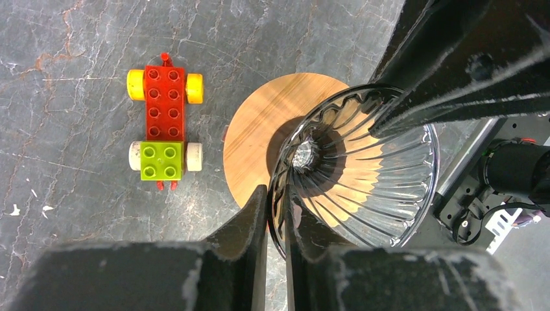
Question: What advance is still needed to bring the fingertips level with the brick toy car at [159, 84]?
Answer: 119 mm

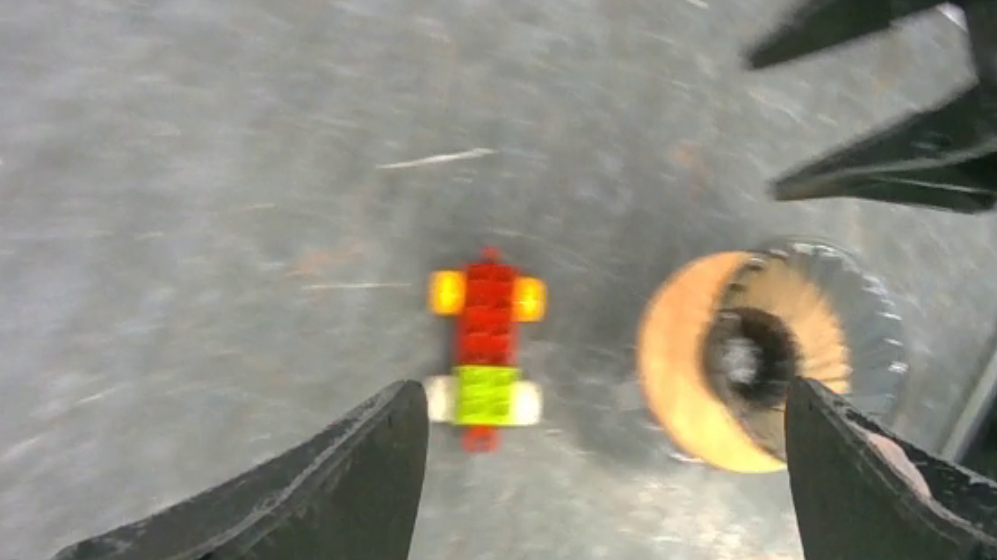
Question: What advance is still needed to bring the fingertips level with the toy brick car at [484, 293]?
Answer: 214 mm

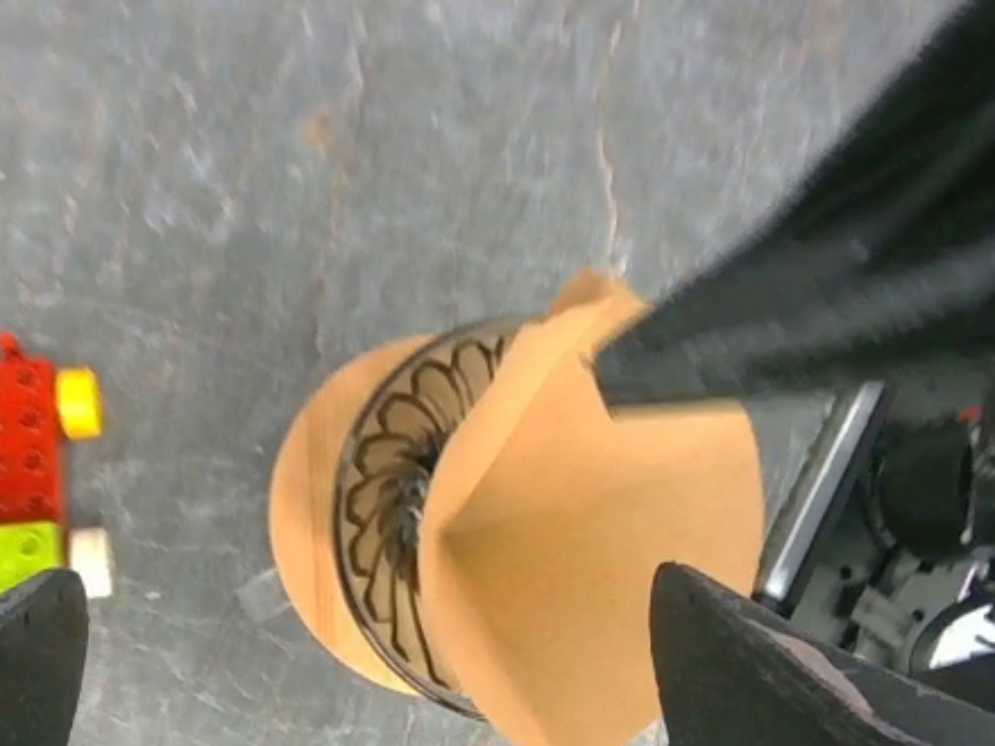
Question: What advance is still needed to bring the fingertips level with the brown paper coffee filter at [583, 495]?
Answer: 95 mm

